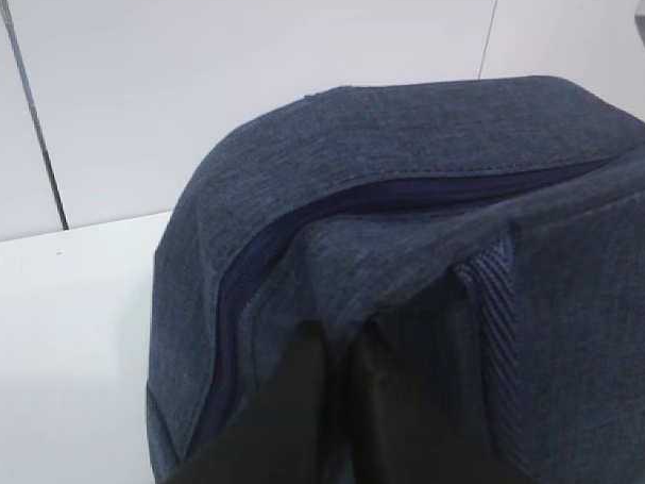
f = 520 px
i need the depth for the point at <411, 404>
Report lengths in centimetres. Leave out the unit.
8.3

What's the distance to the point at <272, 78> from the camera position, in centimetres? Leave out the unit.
41.0

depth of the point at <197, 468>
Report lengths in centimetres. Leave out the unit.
6.8

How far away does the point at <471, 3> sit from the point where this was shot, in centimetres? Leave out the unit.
43.9

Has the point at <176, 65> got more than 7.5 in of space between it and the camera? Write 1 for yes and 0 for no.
1

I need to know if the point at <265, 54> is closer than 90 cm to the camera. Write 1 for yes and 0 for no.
1

